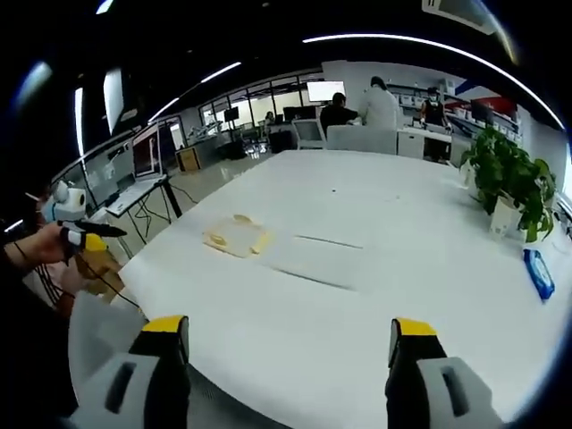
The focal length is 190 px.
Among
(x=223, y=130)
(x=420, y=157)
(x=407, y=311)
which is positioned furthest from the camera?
(x=223, y=130)

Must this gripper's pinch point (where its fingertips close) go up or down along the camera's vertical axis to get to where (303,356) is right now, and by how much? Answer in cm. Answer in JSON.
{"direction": "down", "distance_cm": 11.9}

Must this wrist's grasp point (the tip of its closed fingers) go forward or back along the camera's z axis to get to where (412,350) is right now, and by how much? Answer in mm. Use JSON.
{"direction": "back", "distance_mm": 70}

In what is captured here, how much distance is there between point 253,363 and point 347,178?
664 millimetres

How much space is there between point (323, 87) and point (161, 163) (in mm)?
2763

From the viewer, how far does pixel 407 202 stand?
1.591 feet

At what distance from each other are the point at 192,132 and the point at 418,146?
559.5 centimetres

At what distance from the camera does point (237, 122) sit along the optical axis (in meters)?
5.265

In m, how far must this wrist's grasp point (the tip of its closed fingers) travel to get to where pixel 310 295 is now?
0.182

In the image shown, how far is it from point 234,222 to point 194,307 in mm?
276

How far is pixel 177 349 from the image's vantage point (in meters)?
0.064

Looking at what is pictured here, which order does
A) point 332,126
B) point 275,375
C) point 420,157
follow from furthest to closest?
point 420,157 → point 332,126 → point 275,375

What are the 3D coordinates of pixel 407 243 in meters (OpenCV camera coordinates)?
(0.266, 0.032, 0.352)

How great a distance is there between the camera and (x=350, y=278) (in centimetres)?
31.3

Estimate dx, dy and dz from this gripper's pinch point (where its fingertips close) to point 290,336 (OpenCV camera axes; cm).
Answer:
(-0.5, 10.2, 11.6)

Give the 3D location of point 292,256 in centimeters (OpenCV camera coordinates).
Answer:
(1.2, 5.7, 38.1)

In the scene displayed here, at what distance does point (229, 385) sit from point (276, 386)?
0.067m

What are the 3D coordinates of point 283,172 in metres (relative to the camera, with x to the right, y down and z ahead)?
(-0.014, -0.254, 0.826)

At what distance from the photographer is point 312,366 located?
0.655 ft

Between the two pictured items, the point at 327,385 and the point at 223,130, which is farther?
the point at 223,130

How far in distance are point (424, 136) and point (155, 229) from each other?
4.007 metres

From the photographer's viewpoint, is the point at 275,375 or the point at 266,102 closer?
the point at 275,375

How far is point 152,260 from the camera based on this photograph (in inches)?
17.30

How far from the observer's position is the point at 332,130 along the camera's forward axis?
1.049 m

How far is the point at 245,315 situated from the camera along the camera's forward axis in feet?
0.928

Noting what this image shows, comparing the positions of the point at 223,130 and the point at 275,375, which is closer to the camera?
the point at 275,375

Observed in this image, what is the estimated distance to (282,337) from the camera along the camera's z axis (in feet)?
0.799
